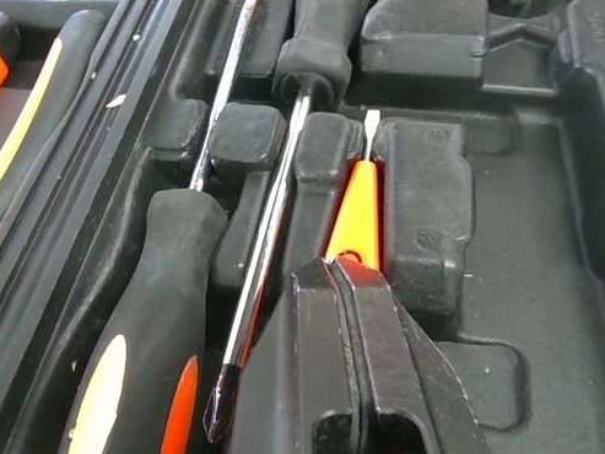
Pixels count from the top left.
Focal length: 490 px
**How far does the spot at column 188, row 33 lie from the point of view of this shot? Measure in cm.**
15.5

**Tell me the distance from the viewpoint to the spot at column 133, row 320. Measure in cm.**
10.2

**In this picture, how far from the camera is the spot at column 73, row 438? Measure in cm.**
9.1

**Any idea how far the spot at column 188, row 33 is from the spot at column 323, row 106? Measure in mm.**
51

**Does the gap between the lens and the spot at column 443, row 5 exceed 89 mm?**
yes

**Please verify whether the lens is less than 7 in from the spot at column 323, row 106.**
yes

